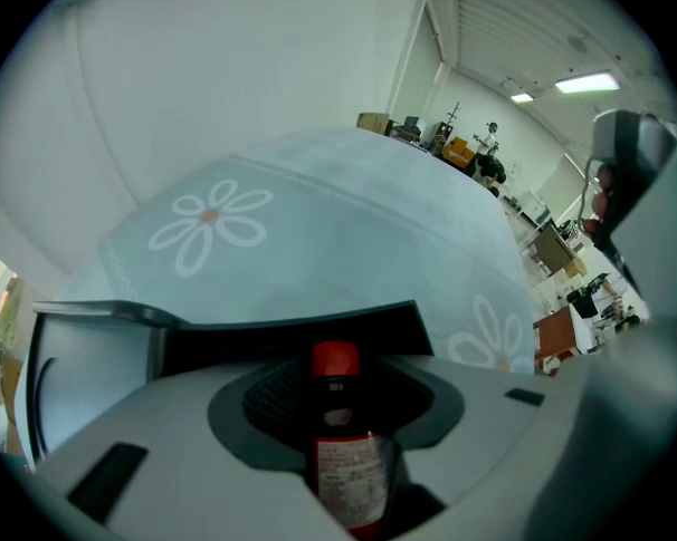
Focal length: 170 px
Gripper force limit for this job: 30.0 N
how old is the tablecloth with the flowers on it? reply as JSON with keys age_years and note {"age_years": null, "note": "can't tell the age from a photo"}
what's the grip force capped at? 30.0 N
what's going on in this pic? A fisheye gripper view of a dark bottle with a red cap between the jaws, in front of a pale blue flowered cloth, with a cluttered workspace off to the right.
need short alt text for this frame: Red-capped bottle at a gripper over a light blue floral tablecloth in a lab-like room.
Please identify which of pixel (307, 162) and the point near (302, 328) is nearest the camera. the point near (302, 328)
